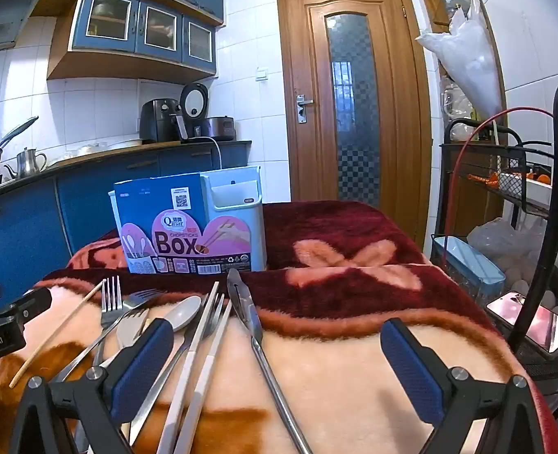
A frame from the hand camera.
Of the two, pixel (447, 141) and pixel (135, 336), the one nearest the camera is pixel (135, 336).
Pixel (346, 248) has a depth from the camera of 33.0cm.
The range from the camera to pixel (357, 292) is 22.0cm.
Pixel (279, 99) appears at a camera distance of 145.2cm.
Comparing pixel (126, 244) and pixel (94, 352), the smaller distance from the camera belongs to pixel (94, 352).
